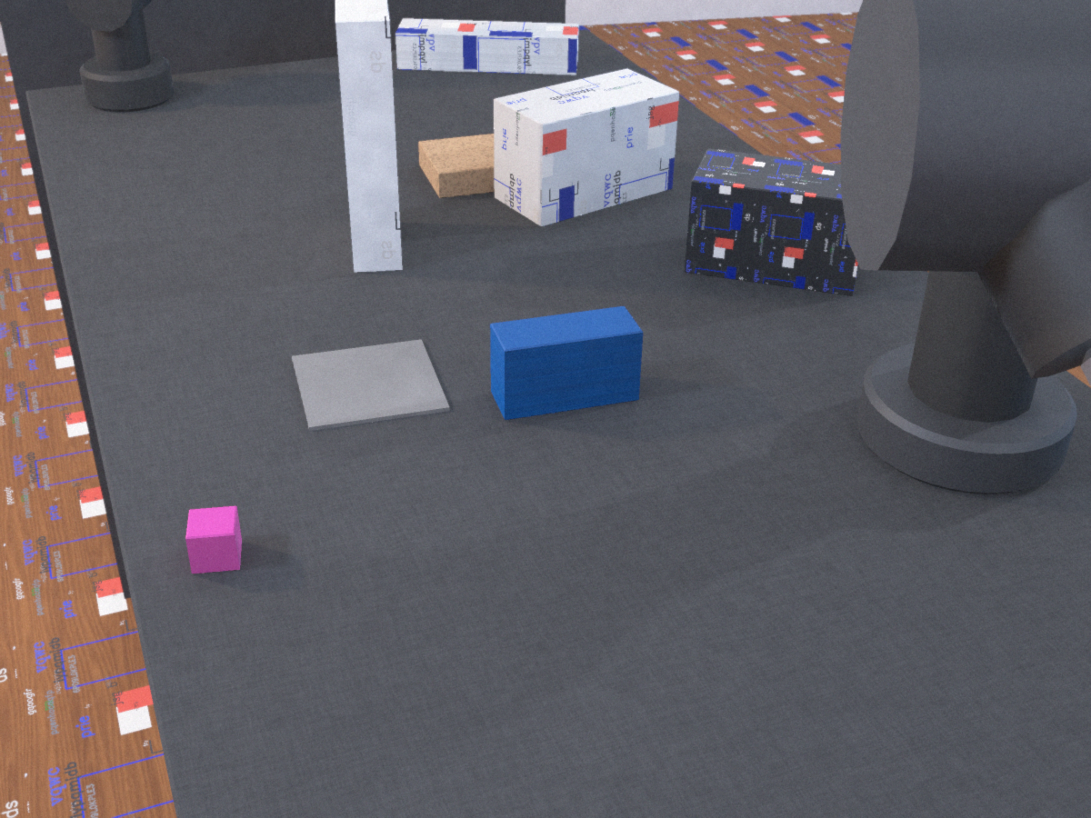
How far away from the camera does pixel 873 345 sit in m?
0.882

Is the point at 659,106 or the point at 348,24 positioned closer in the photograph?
the point at 348,24

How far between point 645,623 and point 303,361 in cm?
32.1

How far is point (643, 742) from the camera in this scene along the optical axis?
0.583 meters

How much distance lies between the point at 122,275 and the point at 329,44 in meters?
0.598

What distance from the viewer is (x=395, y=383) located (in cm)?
82.8

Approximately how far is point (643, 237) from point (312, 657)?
19.86 inches

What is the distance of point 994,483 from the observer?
2.405 feet

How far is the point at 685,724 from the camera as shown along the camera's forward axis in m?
0.592

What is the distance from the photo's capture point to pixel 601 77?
3.526 ft

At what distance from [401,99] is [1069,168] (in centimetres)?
98.4

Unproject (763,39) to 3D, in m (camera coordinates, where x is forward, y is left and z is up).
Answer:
(3.828, -0.641, 1.088)

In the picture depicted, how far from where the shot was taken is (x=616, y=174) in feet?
3.451

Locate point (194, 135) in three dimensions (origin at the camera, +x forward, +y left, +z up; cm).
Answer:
(118.2, 32.0, 24.8)

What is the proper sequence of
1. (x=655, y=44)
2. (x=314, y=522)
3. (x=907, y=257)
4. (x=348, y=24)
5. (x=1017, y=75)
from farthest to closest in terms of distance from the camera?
(x=655, y=44), (x=348, y=24), (x=314, y=522), (x=907, y=257), (x=1017, y=75)

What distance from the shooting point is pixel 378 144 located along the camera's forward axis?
908 millimetres

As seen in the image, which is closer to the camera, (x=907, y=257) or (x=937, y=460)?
(x=907, y=257)

